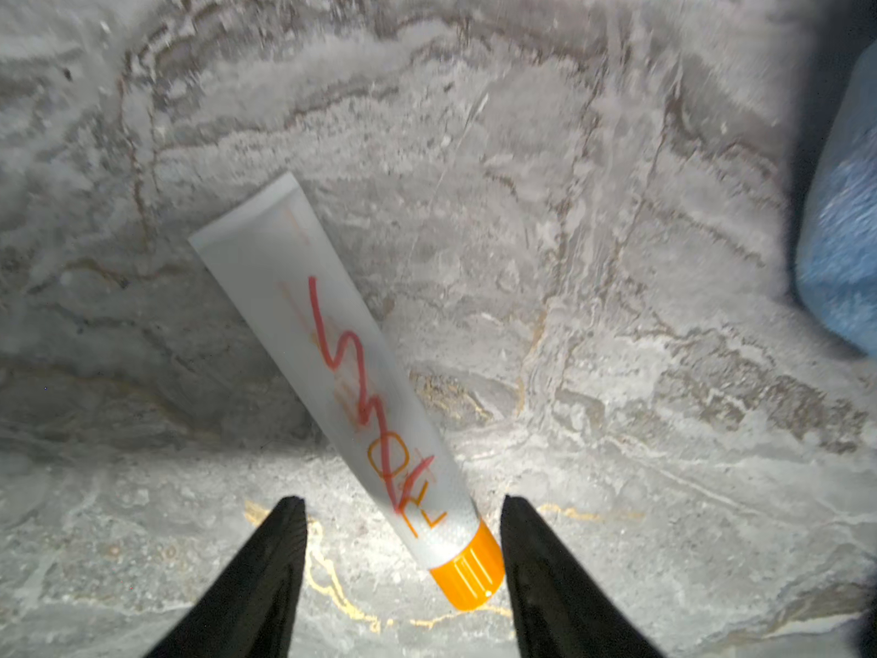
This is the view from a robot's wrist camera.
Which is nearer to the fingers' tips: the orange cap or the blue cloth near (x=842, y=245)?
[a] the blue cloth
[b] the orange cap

[b]

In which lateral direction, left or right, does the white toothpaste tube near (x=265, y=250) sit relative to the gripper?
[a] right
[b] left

[b]

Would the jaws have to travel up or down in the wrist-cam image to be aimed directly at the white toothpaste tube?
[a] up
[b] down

[a]

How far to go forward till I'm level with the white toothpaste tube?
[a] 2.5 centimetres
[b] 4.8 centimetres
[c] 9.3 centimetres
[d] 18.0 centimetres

[c]

